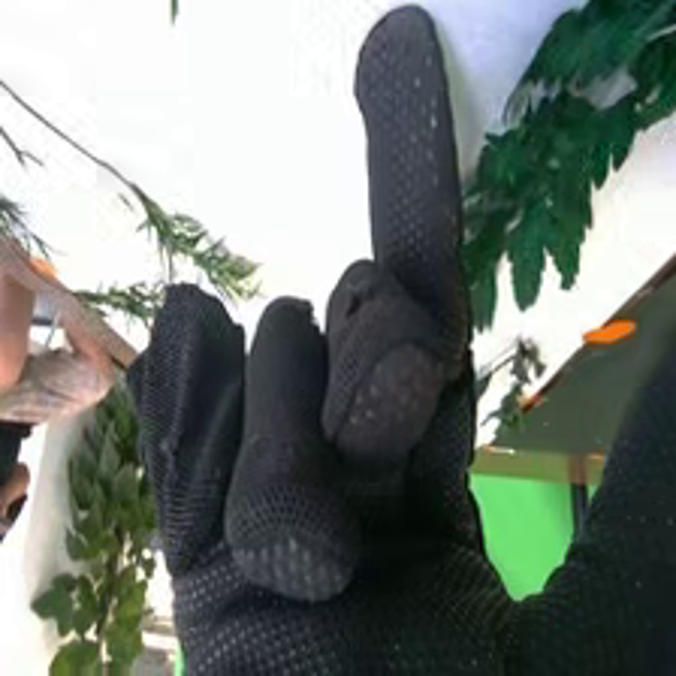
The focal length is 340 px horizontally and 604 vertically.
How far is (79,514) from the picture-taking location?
2564 millimetres

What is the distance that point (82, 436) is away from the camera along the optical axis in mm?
2781

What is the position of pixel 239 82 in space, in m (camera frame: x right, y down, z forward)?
(-0.032, -0.044, 0.106)

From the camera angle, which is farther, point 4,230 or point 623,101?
point 4,230

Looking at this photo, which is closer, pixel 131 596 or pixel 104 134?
pixel 104 134

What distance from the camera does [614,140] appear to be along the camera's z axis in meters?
0.10

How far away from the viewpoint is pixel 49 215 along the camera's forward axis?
148 mm

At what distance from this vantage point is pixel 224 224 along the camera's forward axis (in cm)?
14.5

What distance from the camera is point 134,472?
261.9cm

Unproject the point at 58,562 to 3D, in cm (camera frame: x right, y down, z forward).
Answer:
(-212.4, 95.9, 253.9)

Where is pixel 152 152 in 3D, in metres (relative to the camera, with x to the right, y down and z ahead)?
(-0.069, -0.038, 0.124)

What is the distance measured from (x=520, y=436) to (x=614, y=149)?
0.26m

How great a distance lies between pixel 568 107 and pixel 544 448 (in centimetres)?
31.8

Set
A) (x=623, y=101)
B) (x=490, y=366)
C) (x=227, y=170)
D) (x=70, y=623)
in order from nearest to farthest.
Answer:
(x=623, y=101), (x=227, y=170), (x=490, y=366), (x=70, y=623)

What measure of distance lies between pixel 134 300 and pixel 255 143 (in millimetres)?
88

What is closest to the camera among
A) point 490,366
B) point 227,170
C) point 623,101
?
point 623,101

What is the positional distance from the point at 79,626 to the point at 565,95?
3.33m

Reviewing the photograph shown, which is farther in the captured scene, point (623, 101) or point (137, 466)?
point (137, 466)

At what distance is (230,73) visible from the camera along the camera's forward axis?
104 mm

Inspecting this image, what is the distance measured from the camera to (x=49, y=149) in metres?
0.13

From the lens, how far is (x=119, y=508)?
8.482 ft

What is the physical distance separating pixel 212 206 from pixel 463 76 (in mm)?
98

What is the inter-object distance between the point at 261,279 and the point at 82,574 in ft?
10.53
